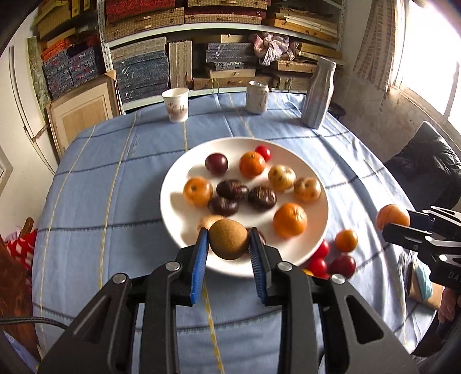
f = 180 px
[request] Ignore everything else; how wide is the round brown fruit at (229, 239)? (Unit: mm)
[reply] 25 mm.
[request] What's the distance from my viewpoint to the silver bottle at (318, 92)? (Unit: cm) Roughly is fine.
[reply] 37 cm.
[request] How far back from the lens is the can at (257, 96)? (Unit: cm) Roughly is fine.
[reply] 43 cm.
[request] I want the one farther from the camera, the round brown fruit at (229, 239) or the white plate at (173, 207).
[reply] The white plate.
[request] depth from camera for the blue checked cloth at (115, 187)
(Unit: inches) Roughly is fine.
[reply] 12 in.
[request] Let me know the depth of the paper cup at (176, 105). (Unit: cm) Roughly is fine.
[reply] 40 cm.
